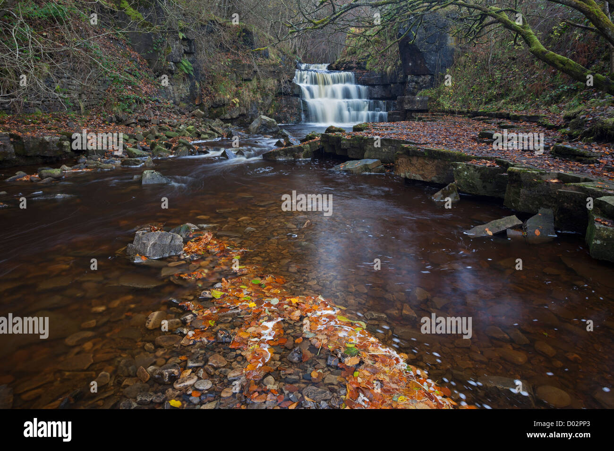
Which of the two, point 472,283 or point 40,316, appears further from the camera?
point 472,283

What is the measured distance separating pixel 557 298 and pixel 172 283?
4382mm

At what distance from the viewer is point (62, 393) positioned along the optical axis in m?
2.45

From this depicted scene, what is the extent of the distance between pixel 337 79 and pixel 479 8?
15.6 metres

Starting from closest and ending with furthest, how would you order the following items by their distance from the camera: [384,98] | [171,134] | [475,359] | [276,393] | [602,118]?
[276,393], [475,359], [602,118], [171,134], [384,98]

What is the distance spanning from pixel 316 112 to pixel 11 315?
768 inches

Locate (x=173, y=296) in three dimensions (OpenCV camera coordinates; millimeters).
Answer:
(-1458, 774, 3670)

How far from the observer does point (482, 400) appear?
8.08 feet

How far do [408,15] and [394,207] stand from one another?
4333 millimetres

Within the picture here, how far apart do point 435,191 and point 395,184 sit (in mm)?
1142

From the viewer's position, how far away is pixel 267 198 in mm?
7703

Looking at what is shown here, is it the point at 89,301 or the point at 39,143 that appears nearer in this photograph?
the point at 89,301

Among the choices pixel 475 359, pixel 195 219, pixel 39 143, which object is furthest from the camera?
pixel 39 143

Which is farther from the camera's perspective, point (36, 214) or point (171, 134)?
point (171, 134)

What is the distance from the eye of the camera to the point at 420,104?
17750 millimetres

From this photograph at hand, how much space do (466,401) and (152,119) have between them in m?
15.9

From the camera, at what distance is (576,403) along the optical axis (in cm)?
246

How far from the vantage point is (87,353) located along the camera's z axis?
2842mm

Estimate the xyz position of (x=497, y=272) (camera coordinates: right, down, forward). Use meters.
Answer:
(2.48, 0.61, 4.38)

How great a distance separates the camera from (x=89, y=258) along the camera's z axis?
4594mm

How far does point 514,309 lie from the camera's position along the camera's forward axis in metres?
3.57

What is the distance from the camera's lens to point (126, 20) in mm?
15586
